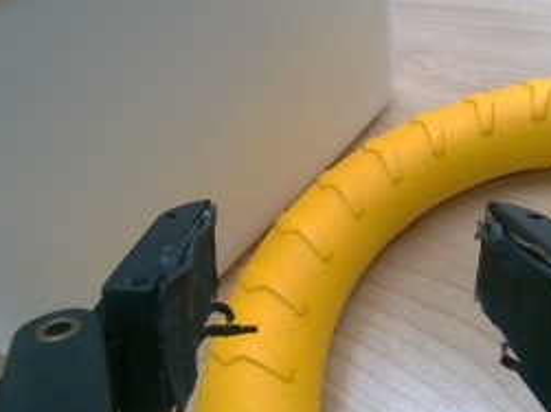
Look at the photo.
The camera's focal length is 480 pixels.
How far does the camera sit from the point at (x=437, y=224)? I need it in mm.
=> 218 millimetres.
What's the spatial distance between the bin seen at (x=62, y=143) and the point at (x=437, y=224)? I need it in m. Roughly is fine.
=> 0.16 metres.
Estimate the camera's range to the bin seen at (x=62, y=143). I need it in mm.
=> 150 millimetres.
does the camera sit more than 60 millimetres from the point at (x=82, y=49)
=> Yes.
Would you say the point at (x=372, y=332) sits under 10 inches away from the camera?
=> Yes.
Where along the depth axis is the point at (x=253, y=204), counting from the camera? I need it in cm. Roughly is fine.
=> 23 centimetres.
